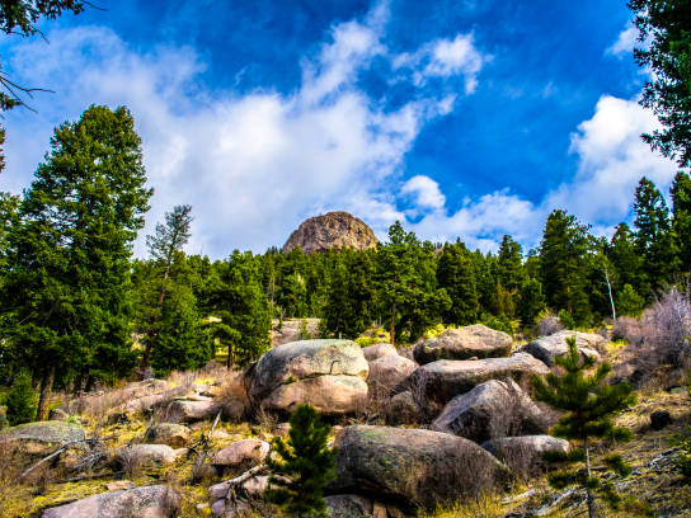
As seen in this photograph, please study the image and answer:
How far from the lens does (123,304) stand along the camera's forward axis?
1851 cm

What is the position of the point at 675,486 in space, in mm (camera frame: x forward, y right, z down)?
(4838, 4356, 3019)

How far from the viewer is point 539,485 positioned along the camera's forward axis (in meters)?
6.24

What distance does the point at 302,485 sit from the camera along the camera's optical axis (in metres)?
3.90

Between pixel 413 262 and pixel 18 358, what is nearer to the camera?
pixel 18 358

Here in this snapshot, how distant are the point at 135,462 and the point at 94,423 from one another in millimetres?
6552

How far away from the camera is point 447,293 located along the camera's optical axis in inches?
1580

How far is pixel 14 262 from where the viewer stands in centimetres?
1380

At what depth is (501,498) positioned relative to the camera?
19.9 ft

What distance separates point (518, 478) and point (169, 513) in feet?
20.7

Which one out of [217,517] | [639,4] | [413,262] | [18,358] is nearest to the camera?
[217,517]

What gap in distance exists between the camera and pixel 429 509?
6050 millimetres

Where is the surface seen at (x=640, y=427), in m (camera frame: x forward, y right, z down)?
(8.41, 6.80, 3.88)

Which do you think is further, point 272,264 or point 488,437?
point 272,264

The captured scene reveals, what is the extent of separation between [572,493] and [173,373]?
2252 cm

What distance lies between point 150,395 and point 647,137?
20807 millimetres

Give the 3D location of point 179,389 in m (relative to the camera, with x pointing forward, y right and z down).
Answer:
(15.44, -7.28, 5.71)

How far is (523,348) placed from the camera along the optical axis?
1870cm

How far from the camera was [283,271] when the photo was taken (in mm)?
71509

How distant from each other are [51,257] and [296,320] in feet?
142

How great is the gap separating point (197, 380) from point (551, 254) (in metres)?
41.4

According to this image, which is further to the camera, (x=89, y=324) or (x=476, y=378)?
(x=89, y=324)

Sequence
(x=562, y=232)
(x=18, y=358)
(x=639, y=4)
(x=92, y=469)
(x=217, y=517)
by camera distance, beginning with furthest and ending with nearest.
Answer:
1. (x=562, y=232)
2. (x=18, y=358)
3. (x=639, y=4)
4. (x=92, y=469)
5. (x=217, y=517)
